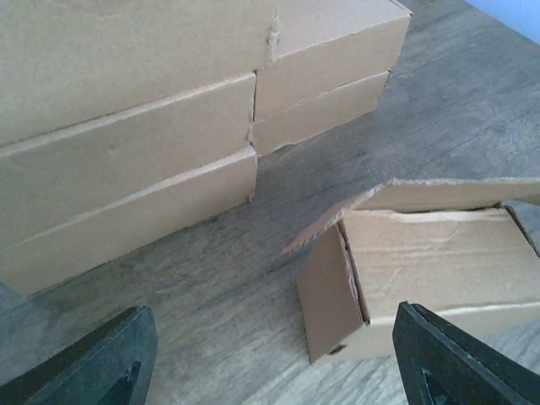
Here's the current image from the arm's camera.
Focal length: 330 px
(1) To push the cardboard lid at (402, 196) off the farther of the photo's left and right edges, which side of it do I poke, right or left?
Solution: right
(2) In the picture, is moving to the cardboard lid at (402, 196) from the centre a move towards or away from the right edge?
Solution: towards
